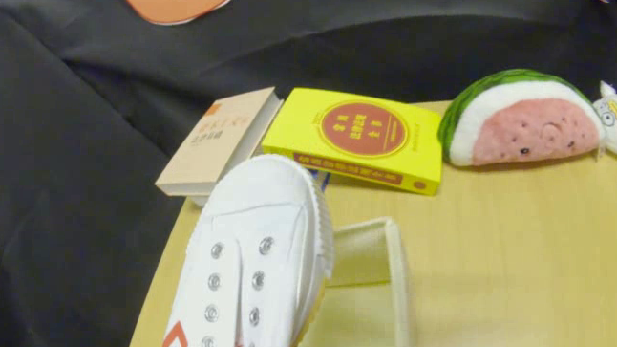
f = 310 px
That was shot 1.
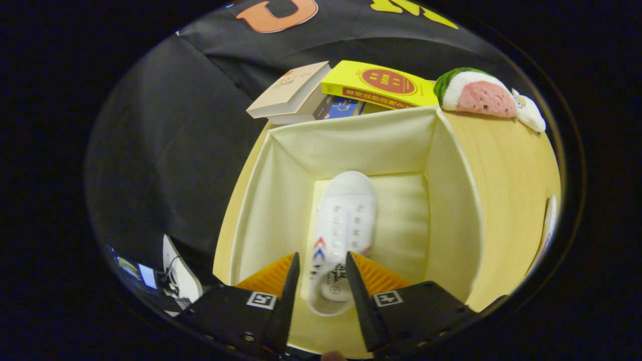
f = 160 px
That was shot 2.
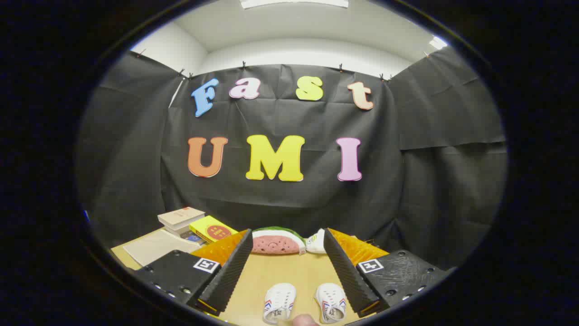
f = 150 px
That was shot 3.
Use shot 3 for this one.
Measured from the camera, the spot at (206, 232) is 21 in away.
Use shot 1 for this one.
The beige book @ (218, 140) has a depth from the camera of 22 in.
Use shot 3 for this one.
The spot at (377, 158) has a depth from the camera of 35 in.
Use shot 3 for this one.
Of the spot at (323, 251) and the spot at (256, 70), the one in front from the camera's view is the spot at (323, 251).
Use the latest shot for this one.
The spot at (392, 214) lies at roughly 33 in from the camera.
